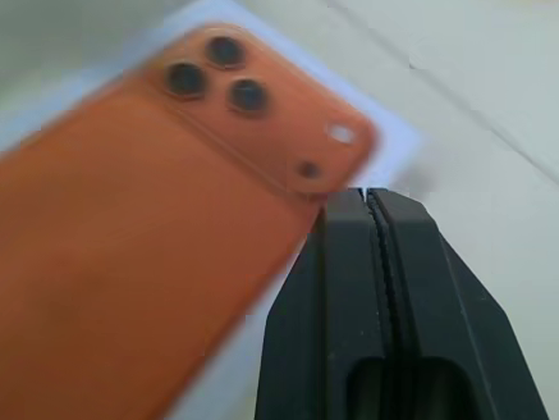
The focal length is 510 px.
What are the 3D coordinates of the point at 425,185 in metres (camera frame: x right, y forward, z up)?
(0.059, 0.201, 0.010)

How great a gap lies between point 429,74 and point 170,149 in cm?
14.2

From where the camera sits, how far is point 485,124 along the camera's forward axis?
23.2 centimetres

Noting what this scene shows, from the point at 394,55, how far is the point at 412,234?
192 millimetres

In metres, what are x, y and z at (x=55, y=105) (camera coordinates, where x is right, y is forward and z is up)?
(-0.071, 0.164, 0.033)

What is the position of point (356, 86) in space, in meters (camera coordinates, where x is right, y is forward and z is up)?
(0.035, 0.223, 0.056)

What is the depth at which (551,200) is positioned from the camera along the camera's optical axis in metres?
0.22

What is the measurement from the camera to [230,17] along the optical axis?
0.23 metres

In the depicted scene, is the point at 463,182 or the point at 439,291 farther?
the point at 463,182

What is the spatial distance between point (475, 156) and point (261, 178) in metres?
0.11

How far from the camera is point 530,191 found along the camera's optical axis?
0.22 metres

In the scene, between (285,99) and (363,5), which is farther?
(363,5)

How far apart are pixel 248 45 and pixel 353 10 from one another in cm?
9.3

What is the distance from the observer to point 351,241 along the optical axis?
2.91 inches

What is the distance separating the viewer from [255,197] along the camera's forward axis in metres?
0.16

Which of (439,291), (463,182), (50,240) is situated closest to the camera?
(439,291)

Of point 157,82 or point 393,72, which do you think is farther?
point 393,72

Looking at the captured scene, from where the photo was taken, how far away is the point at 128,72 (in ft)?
0.57

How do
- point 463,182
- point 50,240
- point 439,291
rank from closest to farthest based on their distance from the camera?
point 439,291, point 50,240, point 463,182

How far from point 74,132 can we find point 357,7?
167 mm

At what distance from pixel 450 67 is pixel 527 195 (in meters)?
0.08

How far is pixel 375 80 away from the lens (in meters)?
0.23

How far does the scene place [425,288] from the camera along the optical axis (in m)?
0.07
